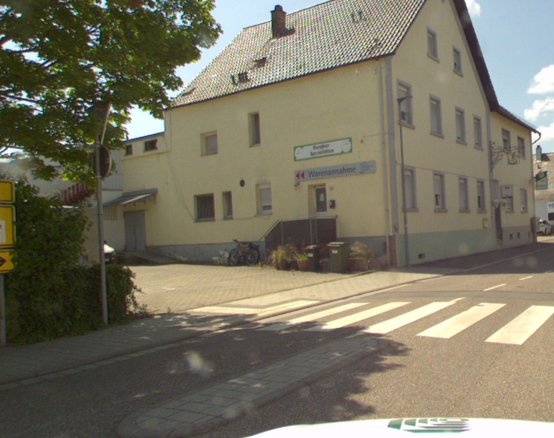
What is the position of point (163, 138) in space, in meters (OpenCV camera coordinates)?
(-5.11, -3.92, 27.45)

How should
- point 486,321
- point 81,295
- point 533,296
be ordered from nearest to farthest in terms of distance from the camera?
point 486,321 → point 533,296 → point 81,295

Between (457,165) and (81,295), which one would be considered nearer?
(81,295)

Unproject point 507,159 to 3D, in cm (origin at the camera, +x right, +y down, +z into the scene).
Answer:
(1395, -369, 2804)

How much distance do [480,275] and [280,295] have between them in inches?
236

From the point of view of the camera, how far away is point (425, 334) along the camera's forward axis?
6520 mm

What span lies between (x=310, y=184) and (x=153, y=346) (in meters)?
13.5

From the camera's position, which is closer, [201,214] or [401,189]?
[401,189]

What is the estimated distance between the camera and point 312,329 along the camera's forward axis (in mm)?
7873

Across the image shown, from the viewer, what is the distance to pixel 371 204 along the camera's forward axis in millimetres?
18841

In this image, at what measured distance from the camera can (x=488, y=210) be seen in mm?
25357

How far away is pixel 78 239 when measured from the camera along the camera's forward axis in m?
9.88

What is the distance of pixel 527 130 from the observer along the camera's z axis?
104 ft

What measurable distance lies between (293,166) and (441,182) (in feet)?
21.7

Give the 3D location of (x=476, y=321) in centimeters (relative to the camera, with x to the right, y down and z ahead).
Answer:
(302, 156, 708)

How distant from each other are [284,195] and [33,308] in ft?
43.7

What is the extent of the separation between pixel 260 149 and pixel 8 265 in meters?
14.6

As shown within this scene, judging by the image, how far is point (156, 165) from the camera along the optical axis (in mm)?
28163

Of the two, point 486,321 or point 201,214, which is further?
point 201,214

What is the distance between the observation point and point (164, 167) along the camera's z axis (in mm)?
27702

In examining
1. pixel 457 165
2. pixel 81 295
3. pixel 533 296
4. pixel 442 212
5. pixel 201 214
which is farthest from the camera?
pixel 201 214

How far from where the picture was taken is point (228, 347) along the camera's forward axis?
7.27 m

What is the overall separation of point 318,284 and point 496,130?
1785cm
